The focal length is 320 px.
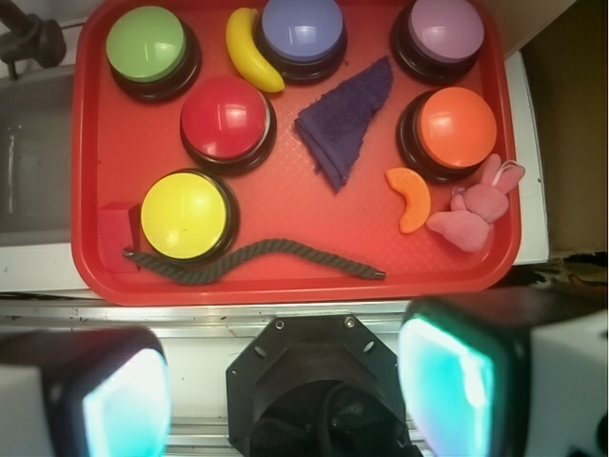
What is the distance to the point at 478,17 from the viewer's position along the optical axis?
271mm

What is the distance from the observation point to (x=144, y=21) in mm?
269

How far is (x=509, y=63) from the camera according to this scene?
1.016ft

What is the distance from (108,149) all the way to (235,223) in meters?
0.146

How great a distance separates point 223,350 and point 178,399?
0.211ft

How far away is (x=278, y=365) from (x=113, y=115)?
280mm

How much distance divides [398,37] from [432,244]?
20.0 cm

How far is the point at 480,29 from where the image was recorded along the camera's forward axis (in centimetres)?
27.0

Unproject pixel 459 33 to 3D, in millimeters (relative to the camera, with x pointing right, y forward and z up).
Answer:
(154, 268, 181)

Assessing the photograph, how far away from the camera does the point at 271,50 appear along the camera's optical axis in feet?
0.901

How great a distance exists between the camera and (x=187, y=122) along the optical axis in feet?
0.884

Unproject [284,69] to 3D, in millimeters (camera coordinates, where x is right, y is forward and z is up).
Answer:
(-4, 284, 151)

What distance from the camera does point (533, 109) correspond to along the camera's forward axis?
1.019ft

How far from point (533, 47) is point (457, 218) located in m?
0.220

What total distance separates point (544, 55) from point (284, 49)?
0.274 metres

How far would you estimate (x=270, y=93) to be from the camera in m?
0.298

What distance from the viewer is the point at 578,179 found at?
11.11 inches

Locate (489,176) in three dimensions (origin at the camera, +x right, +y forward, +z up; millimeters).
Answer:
(176, 267, 50)
